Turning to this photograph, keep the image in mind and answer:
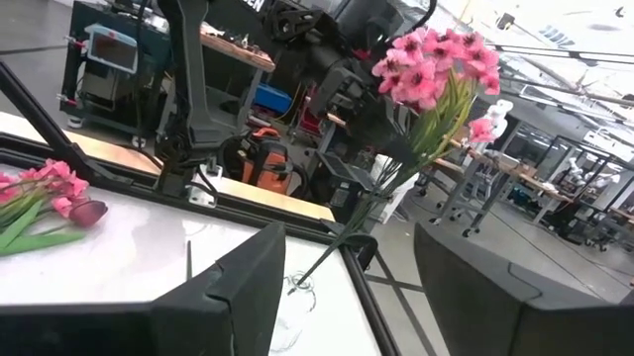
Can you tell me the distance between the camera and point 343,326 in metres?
0.495

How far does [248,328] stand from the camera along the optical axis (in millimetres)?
68

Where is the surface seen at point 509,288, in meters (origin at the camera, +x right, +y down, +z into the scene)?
(0.038, 0.022, 0.063)

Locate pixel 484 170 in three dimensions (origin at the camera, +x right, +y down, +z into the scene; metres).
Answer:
(2.007, -0.109, 3.852)

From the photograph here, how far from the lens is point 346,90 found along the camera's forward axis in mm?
327

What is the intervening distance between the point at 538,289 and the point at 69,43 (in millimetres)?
2875

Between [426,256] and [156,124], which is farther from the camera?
[156,124]

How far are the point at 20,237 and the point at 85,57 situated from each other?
2.387 metres

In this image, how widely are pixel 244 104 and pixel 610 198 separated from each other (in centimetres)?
552.9

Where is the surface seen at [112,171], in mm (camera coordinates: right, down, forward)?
(-378, -15, 582)

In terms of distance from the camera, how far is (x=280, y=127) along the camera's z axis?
3.725m

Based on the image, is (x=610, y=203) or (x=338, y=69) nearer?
(x=338, y=69)

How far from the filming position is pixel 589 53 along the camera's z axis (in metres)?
4.035

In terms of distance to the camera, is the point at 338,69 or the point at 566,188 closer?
the point at 338,69

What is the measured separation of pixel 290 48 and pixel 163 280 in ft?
1.162

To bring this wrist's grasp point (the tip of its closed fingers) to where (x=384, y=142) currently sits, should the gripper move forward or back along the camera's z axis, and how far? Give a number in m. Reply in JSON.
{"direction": "forward", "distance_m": 0.242}

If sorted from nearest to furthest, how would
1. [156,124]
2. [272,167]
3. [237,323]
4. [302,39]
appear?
1. [237,323]
2. [302,39]
3. [272,167]
4. [156,124]

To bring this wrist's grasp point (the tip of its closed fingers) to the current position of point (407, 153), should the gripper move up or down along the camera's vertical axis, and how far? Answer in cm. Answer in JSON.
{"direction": "up", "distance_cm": 4.6}

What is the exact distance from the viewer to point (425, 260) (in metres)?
0.092

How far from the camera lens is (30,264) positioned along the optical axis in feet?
1.212

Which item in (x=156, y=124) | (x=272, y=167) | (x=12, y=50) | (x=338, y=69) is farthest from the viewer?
(x=12, y=50)

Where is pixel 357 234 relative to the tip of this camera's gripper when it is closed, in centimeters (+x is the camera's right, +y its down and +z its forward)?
(7.3, 10.3, 59.4)

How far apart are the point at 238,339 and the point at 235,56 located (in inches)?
102.85

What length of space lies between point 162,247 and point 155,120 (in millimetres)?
2470

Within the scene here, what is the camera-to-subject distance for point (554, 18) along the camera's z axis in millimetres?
3996

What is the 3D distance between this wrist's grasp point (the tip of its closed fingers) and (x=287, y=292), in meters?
0.319

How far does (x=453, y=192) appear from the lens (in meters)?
3.694
